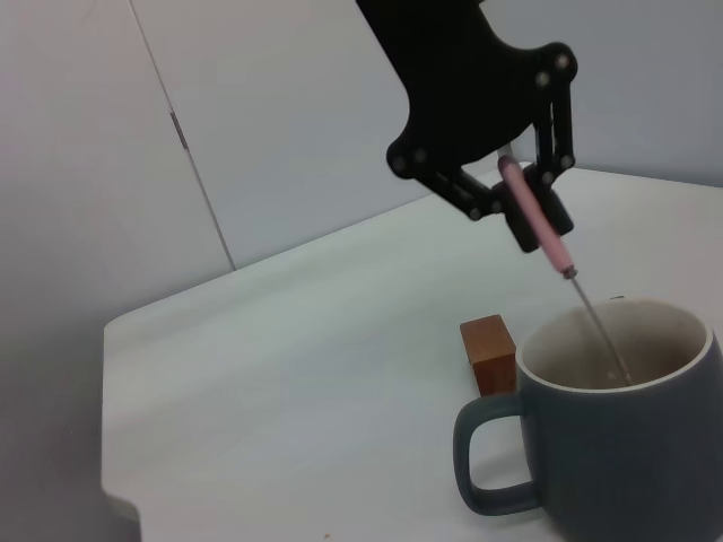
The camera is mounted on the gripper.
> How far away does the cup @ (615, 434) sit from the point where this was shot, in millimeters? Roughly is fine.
279 millimeters.
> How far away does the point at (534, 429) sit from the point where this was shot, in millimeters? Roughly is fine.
308 millimeters.
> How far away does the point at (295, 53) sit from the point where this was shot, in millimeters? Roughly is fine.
845 millimeters.
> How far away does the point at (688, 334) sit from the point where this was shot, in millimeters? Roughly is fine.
308 millimeters.
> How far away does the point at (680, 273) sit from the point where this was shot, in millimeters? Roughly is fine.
531 millimeters.
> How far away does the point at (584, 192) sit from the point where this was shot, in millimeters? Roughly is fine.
780 millimeters.
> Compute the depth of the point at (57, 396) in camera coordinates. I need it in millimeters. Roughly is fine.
836 millimeters.
